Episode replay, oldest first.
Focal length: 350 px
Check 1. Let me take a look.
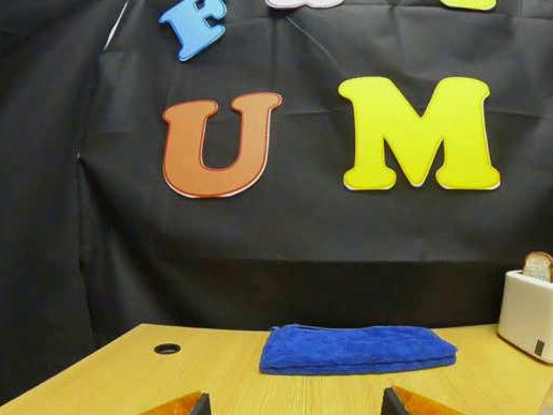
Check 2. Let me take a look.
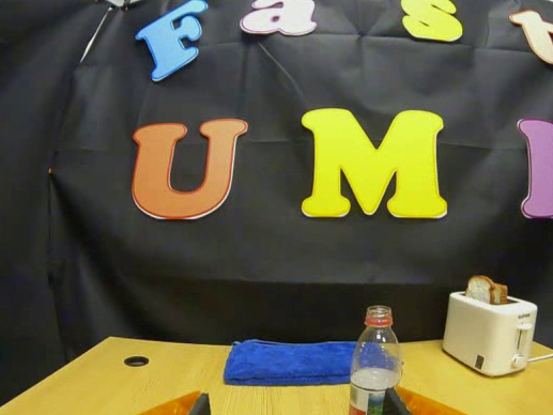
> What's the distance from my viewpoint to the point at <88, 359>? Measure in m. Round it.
0.58 metres
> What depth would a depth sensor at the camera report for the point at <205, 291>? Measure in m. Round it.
0.76 metres
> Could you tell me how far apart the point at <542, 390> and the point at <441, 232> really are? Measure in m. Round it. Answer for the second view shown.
0.45 metres
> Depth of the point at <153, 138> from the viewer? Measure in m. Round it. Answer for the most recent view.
0.87 metres
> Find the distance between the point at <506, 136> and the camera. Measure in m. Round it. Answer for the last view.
0.71 metres
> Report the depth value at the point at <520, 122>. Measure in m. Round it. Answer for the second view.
0.70 metres
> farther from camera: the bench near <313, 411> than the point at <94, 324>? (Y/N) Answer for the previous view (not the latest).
N
